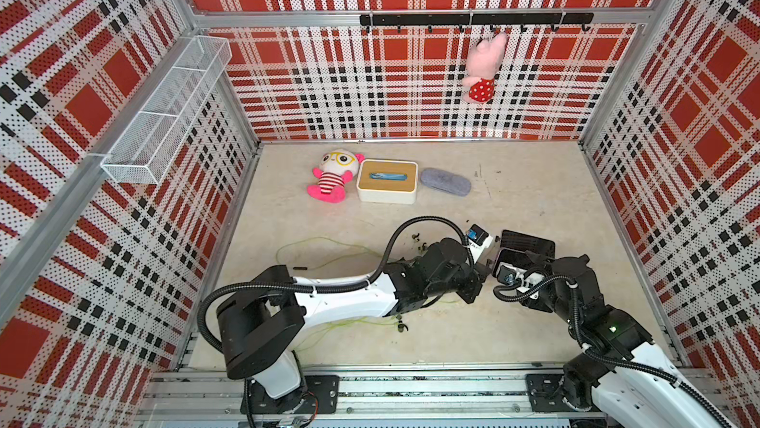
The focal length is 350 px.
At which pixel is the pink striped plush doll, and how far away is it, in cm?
(338, 167), 108.1 cm
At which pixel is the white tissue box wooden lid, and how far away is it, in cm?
(386, 181), 105.3 cm
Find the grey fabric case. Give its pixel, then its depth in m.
(433, 178), 1.089 m
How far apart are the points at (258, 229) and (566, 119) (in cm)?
106.0
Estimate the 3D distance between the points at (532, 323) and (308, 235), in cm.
63.5
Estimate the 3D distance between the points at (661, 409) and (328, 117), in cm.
109.8
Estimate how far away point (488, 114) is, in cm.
122.1
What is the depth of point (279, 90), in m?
1.116
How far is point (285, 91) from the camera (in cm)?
111.9
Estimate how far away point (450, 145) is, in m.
1.282
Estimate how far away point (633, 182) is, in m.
1.029
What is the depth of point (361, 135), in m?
1.287
